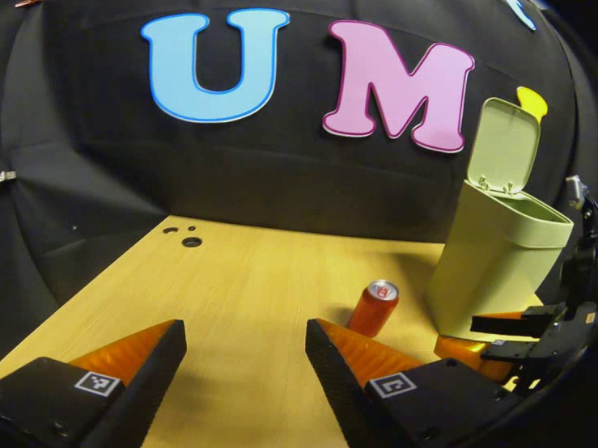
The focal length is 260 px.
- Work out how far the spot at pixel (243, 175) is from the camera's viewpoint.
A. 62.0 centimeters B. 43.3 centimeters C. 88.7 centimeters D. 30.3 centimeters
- A
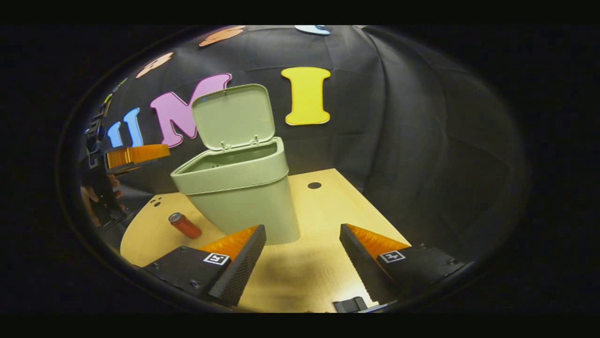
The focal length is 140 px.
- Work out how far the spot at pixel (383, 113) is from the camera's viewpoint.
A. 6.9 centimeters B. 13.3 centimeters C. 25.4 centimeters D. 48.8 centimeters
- D
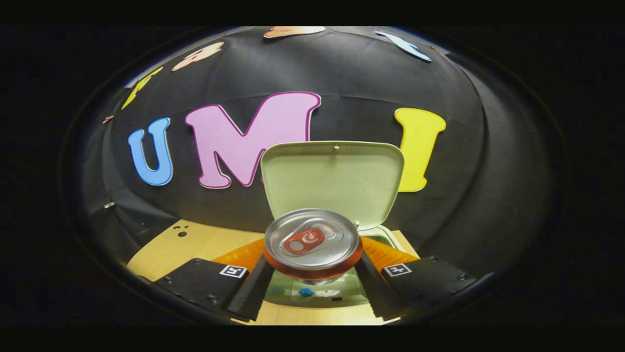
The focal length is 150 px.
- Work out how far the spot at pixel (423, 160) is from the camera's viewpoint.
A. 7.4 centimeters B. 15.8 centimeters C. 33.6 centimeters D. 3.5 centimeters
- C
